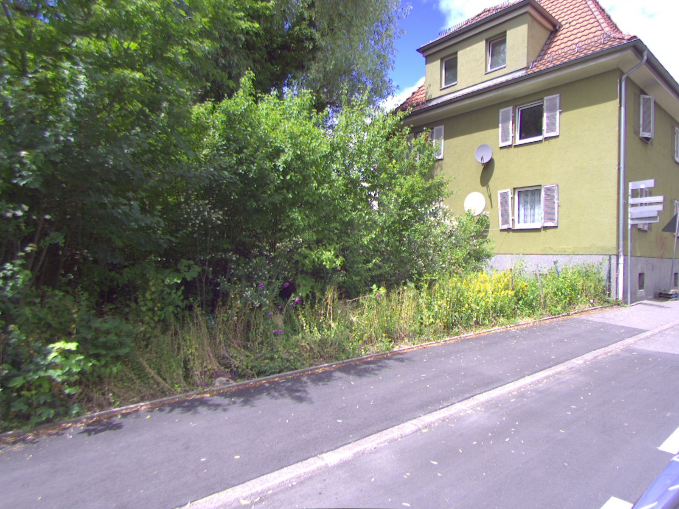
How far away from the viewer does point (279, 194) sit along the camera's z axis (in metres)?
6.16

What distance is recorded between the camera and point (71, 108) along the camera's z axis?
3.48 m

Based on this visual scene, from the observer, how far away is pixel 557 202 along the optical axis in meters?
13.0

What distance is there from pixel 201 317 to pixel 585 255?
1106 centimetres

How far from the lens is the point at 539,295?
32.2ft

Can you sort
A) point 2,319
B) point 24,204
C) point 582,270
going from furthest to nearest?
1. point 582,270
2. point 24,204
3. point 2,319

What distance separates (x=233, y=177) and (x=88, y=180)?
165cm

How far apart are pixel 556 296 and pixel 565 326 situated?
1984mm

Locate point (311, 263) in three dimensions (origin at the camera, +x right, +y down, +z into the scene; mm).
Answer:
(-434, 134, 6516)

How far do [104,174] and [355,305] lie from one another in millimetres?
4275

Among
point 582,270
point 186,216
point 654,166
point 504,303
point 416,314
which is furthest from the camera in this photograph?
point 654,166

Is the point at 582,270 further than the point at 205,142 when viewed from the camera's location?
Yes

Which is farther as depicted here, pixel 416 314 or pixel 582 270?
pixel 582 270

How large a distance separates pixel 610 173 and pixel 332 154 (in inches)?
381

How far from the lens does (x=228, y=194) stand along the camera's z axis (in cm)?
664

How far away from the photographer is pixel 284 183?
6700 millimetres

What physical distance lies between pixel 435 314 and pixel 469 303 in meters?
1.09

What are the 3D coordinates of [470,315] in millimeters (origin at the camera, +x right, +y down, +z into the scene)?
(2448, 1101, 7833)

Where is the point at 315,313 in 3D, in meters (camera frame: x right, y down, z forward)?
(-0.38, 0.90, 6.64)

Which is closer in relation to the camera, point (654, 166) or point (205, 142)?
point (205, 142)

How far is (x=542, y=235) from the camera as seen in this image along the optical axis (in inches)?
525

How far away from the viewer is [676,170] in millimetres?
15369

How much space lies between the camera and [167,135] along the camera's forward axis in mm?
5556
